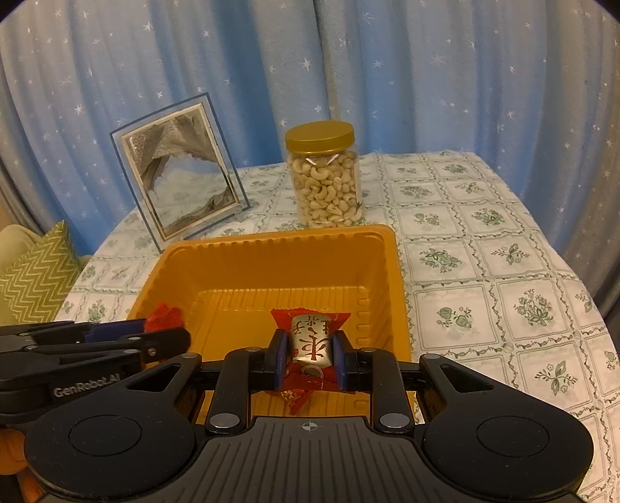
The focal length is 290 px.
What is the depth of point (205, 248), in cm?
32.3
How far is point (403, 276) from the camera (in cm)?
32.2
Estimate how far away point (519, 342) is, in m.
0.228
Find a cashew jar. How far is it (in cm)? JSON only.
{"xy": [321, 159], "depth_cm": 34.6}
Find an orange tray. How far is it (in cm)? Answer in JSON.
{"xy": [227, 283], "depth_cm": 34.6}
